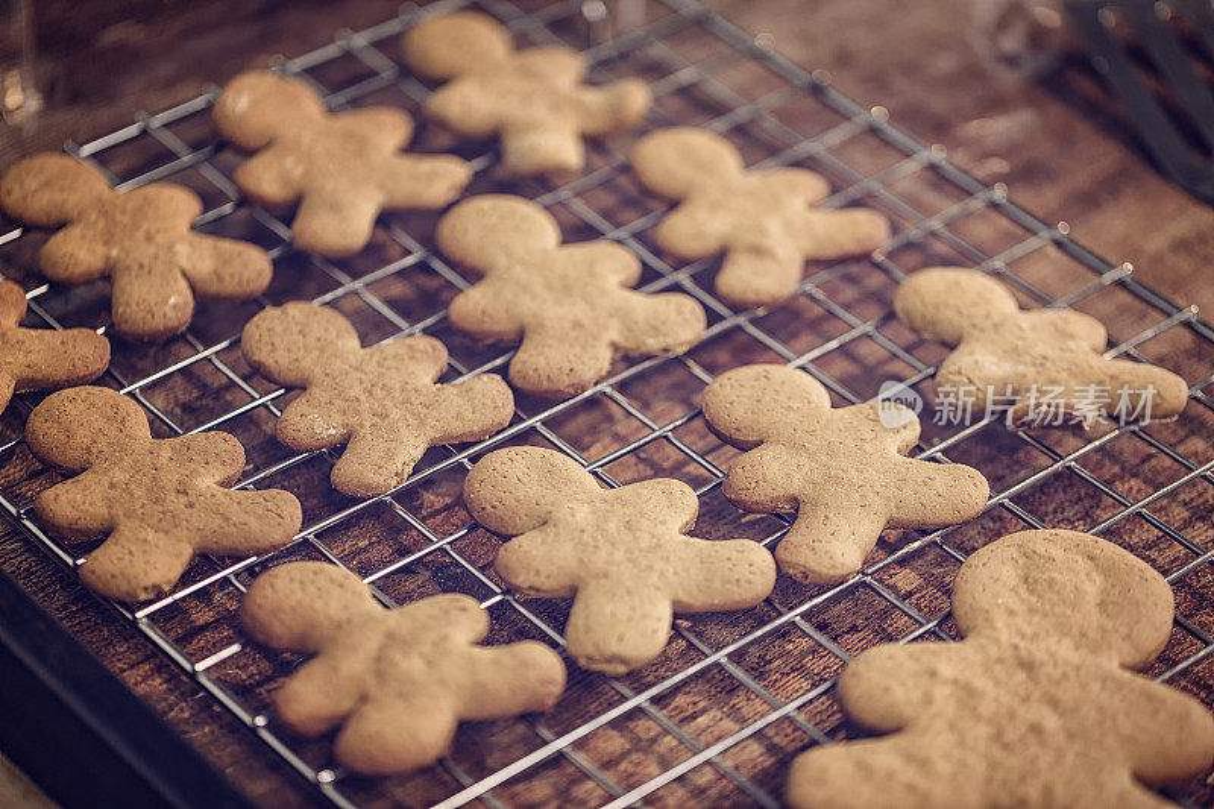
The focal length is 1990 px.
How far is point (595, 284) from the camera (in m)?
0.581
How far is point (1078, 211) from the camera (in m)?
0.643
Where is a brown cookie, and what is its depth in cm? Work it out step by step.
Position in the image: (390, 665)
Edges: (245, 626), (548, 708)
Span in pixels = √((548 - 245)² + (708 - 626)²) = 314 px
True span ≈ 7.6 cm
Distance = focal length · true span / span in pixels = 1990 · 7.6 / 314 = 48.2 cm
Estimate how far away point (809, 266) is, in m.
0.613
